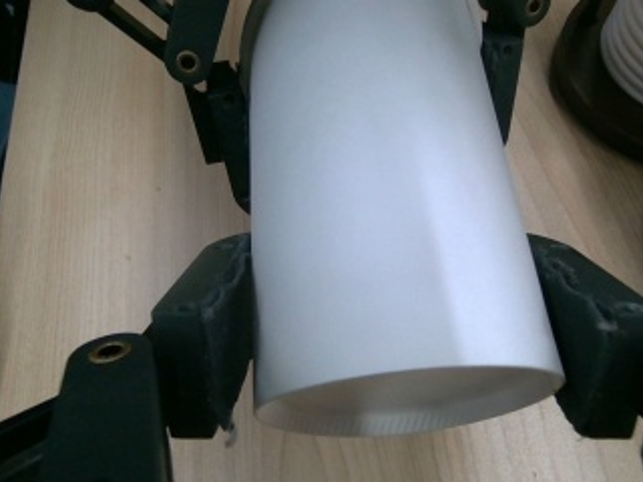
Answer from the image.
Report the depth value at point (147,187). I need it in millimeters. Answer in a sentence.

The estimated depth of point (147,187) from the camera is 202 mm.

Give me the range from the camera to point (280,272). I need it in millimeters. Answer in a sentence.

The range from the camera to point (280,272) is 72 mm.

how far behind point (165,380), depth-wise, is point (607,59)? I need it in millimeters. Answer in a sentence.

Relative to the camera, point (607,59) is deeper than point (165,380) by 110 mm.

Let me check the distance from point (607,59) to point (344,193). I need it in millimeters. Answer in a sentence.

Going straight from point (607,59) to point (344,193) covers 177 mm.

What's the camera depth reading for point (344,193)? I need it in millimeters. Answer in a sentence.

From the lens, point (344,193) is about 69 mm away.

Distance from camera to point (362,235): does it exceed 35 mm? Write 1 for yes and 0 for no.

1

